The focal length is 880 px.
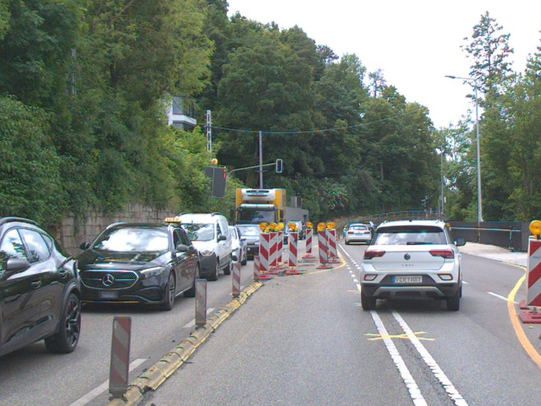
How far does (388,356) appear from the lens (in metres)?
10.4

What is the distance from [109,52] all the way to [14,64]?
12384mm

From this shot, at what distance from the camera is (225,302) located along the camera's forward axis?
17.6m

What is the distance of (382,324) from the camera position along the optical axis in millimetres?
13423

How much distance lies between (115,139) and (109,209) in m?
2.94

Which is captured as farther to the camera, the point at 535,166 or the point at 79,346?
the point at 535,166

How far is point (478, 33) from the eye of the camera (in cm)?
6672

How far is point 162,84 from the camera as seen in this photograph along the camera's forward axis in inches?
1317

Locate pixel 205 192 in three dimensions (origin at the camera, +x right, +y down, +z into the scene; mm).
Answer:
(-3528, -510, 48860)

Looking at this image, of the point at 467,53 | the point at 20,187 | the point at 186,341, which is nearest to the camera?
the point at 186,341

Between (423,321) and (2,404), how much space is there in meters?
7.66

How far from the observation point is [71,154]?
1042 inches

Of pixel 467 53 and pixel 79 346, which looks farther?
pixel 467 53

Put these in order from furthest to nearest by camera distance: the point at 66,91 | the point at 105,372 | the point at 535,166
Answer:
1. the point at 535,166
2. the point at 66,91
3. the point at 105,372

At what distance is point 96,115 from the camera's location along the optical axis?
26771 mm

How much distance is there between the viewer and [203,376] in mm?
9098

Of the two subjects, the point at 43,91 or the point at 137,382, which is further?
the point at 43,91

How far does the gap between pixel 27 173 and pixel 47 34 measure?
165 inches

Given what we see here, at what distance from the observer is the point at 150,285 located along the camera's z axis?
50.9 ft

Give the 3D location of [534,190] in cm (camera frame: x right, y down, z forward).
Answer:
(1389, -63, 4530)

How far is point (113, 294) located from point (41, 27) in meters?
9.08

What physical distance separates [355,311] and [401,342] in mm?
4216

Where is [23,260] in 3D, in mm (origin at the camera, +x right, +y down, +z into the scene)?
(-2427, 538, 8986)
